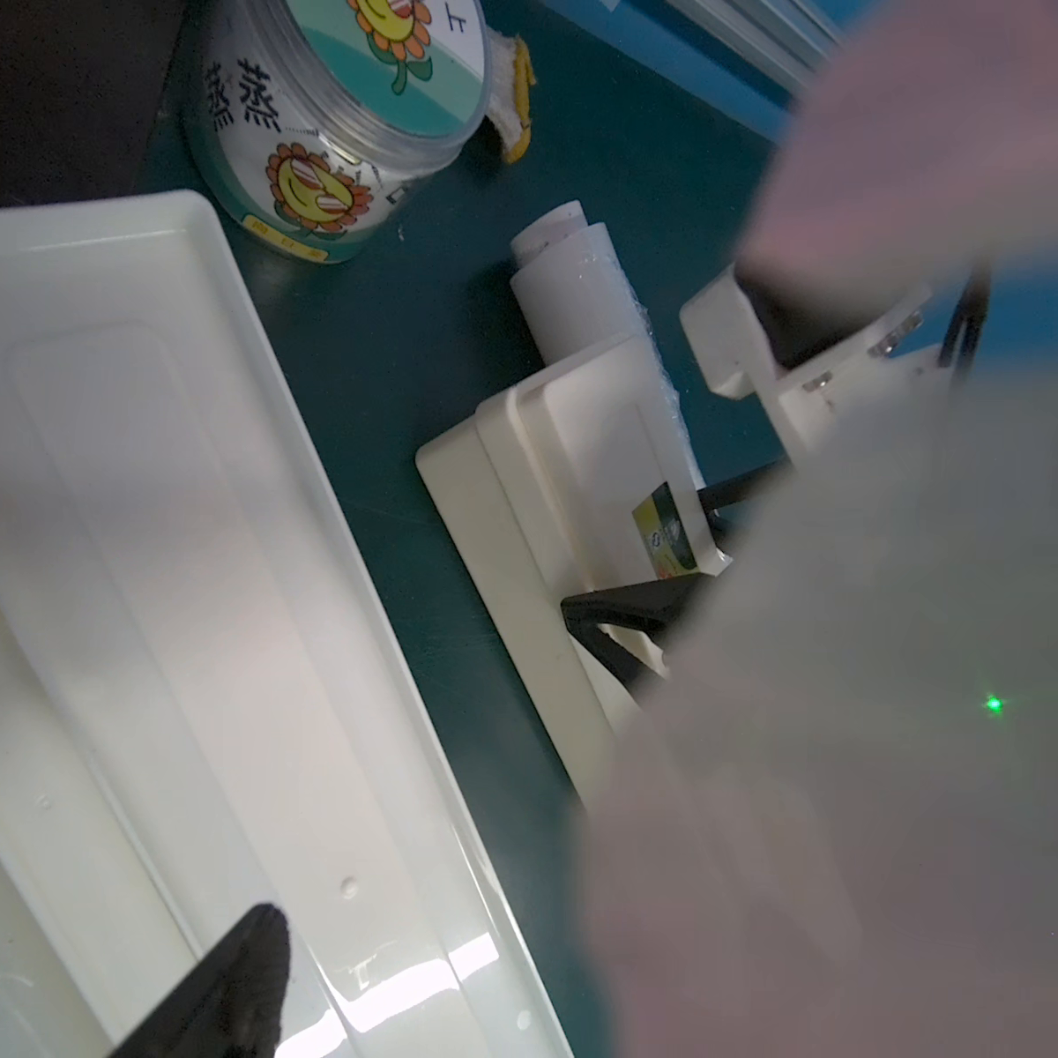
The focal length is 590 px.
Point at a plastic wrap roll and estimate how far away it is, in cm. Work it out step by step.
Location: (574, 292)
Opposite edges: (521, 306), (619, 264)
Span in the image = √((619 - 521)² + (306 - 264)²) = 107 px
Real span ≈ 5.0 cm
Distance from the camera = focal length × real span / span in the image = 590 × 5.0 / 107 = 27.6 cm
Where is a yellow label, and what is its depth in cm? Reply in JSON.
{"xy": [257, 226], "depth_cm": 22.6}
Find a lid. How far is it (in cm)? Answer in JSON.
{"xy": [10, 406], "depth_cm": 13.0}
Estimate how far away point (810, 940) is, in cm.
15.9
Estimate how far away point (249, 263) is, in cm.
23.2
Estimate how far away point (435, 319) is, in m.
0.285
